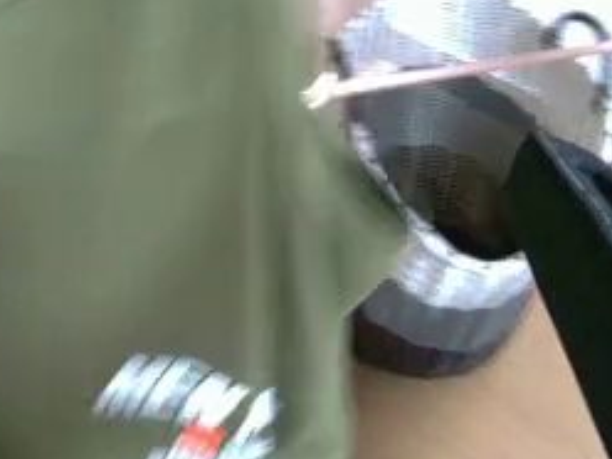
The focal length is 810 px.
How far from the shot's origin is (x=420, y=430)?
118.6cm

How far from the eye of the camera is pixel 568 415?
118.8 cm

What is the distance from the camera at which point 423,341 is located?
3.710ft

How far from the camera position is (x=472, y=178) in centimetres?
134.7

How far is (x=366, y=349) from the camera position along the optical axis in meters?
1.22

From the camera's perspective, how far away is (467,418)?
1.19 meters

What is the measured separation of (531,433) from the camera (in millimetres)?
1175

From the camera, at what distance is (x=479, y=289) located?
3.319 feet
